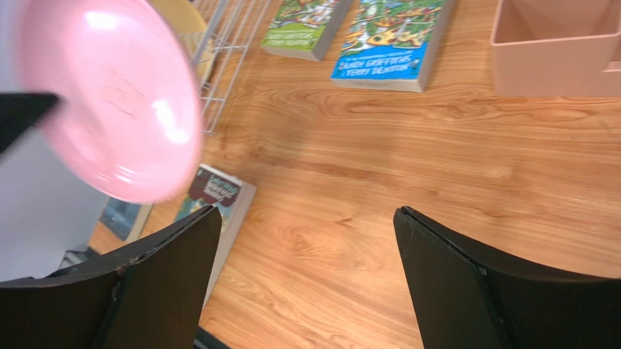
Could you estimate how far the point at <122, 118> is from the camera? 297 millimeters or so.
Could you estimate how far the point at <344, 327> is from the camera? 348 millimeters or so.
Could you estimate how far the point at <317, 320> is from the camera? 367 millimeters or so.
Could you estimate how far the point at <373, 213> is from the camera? 373 millimeters or so.
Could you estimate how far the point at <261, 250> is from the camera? 441 millimeters or so.
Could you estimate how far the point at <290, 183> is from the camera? 452 millimeters or so.
